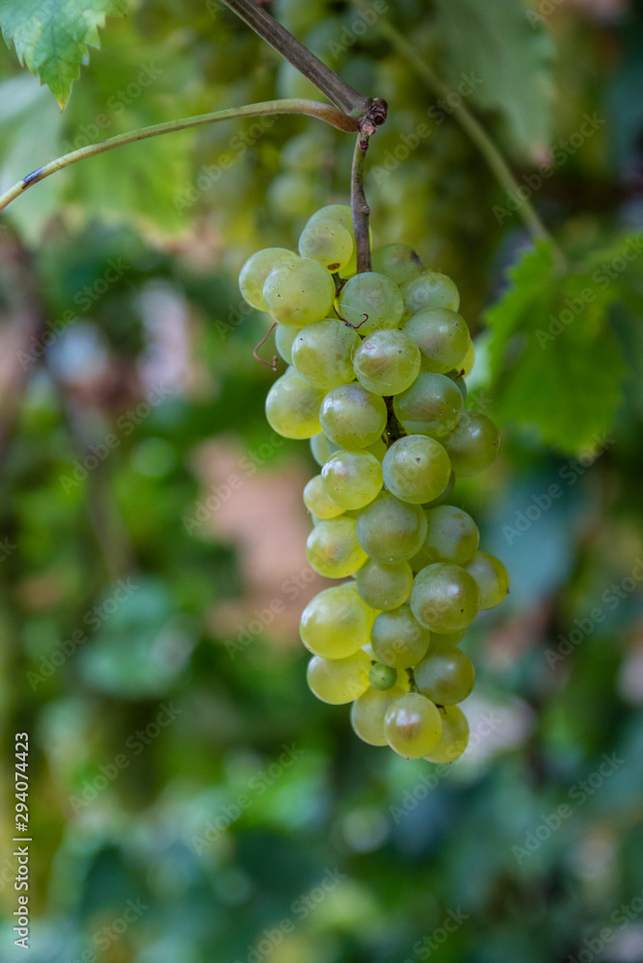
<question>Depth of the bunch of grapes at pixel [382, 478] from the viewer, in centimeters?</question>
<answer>31.0 cm</answer>
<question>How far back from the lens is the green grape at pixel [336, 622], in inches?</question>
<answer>12.3 in</answer>
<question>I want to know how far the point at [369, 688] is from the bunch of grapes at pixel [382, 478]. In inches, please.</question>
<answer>2.1 in</answer>
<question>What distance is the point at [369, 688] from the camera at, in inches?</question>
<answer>12.7 in</answer>
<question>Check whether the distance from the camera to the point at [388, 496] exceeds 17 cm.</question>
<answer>yes</answer>
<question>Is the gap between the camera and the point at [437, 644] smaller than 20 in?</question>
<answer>yes</answer>
